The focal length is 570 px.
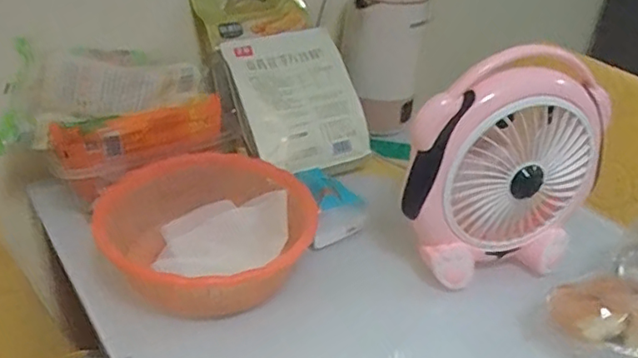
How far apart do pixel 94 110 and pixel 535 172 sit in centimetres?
54.0

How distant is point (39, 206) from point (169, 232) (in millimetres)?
196

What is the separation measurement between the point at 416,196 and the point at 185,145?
0.326 metres

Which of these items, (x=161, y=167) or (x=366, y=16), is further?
(x=366, y=16)

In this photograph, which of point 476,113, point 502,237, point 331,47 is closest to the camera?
point 476,113

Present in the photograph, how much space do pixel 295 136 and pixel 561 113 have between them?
14.60 inches

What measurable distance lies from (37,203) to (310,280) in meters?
0.384

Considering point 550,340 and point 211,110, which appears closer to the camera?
point 550,340

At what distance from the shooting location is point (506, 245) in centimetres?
71.2

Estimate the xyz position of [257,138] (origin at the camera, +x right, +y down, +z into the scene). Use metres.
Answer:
(-0.088, -0.058, 0.821)

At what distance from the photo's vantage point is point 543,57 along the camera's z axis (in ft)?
2.081

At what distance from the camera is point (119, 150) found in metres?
0.728

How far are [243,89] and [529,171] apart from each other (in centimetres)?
41.1

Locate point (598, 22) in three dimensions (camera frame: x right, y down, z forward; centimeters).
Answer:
(78.1, -43.6, 159.9)

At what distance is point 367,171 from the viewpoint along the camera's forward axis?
916 mm

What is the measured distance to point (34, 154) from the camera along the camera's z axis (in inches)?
29.12

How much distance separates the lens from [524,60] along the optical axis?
2.059 feet

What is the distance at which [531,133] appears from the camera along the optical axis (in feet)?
2.097

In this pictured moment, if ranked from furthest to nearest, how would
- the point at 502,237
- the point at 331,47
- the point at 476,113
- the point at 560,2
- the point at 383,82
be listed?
the point at 560,2 > the point at 383,82 > the point at 331,47 > the point at 502,237 > the point at 476,113

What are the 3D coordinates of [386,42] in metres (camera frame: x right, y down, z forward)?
(0.121, -0.247, 1.037)

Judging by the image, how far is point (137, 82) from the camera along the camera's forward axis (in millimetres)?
714

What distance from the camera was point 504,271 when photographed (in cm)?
76.4

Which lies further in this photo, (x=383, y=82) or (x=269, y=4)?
(x=383, y=82)
